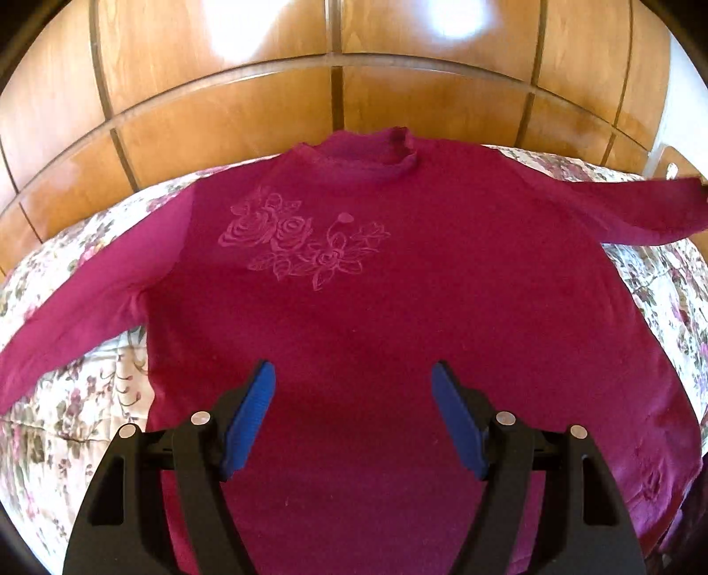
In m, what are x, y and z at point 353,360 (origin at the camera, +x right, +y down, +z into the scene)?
(0.000, 0.037, 0.152)

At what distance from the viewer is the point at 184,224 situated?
0.737 ft

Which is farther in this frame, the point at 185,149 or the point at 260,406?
the point at 185,149

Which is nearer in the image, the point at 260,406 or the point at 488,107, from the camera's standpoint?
the point at 260,406

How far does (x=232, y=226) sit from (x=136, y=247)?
0.389 feet

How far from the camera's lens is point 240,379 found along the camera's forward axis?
0.143 meters

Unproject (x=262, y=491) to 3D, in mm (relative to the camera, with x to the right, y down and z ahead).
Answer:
(-45, 98, 105)

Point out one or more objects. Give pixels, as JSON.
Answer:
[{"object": "bedspread", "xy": [80, 398]}]

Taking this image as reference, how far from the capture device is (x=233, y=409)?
0.076m

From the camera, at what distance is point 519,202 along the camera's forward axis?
0.233m

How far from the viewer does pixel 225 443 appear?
0.064m

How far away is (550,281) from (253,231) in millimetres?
253

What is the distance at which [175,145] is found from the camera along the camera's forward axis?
33.7 centimetres

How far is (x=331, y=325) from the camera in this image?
0.166 meters

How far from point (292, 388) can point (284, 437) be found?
28 millimetres

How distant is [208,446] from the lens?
6.3 centimetres

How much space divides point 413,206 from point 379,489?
0.694 feet

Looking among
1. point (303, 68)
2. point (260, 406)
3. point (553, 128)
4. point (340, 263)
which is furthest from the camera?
point (553, 128)
